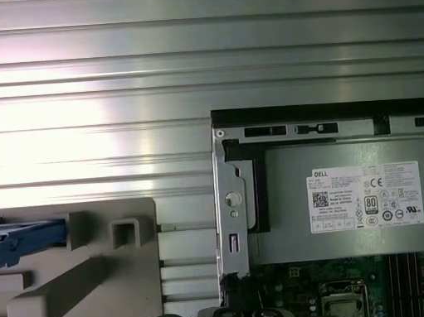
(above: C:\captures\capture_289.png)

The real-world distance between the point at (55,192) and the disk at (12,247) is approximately 141 mm.
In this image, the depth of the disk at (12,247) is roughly 240 mm.
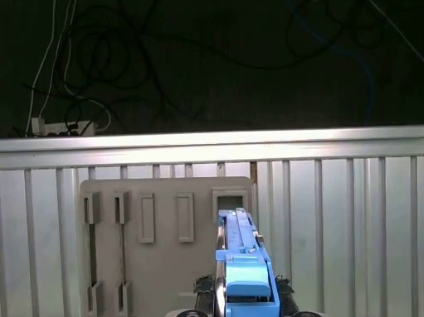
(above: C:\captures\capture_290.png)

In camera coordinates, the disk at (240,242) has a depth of 174 mm.
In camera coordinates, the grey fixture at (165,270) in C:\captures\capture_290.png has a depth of 397 mm.
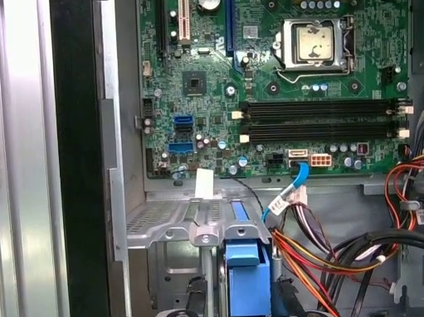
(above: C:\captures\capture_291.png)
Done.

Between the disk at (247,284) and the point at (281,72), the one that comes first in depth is the disk at (247,284).
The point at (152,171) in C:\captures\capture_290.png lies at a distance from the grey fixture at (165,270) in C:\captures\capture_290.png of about 122 mm.
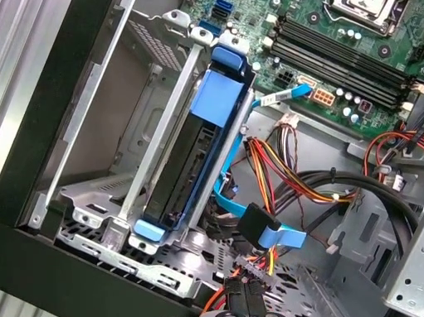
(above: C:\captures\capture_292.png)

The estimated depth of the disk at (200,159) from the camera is 192 mm.
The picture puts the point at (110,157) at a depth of 321 mm.
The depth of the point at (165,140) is 196 mm.
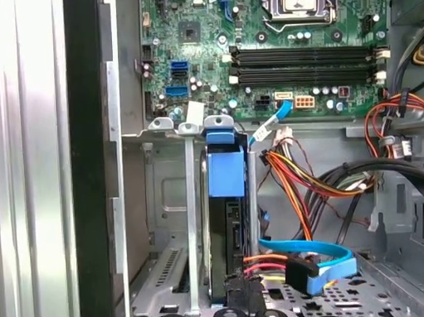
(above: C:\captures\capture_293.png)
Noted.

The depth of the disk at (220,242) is 204 mm.
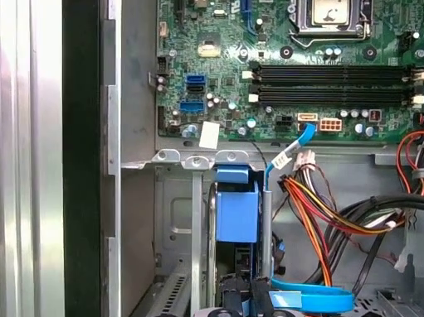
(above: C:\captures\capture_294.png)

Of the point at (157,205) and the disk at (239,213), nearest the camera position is the disk at (239,213).
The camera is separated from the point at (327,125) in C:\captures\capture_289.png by 209 mm.
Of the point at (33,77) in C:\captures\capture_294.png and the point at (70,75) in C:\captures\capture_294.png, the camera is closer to the point at (70,75) in C:\captures\capture_294.png.
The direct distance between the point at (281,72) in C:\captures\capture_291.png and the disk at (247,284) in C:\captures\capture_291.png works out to 200 mm.
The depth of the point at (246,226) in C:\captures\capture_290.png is 205 mm.
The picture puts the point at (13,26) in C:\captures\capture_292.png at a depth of 352 mm.
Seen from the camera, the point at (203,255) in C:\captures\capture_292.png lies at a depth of 236 mm.
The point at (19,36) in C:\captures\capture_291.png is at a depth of 319 mm.
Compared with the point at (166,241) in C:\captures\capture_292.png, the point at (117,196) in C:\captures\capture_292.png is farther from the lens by 47 mm.
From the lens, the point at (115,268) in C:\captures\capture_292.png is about 180 mm away.
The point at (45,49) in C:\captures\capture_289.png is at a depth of 388 mm.
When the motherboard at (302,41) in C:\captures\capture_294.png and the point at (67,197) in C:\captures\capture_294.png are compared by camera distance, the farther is the motherboard at (302,41) in C:\captures\capture_294.png.
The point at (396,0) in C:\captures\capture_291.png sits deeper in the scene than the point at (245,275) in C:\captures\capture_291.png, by 131 mm.
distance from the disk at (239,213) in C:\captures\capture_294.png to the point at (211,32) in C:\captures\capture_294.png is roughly 205 mm
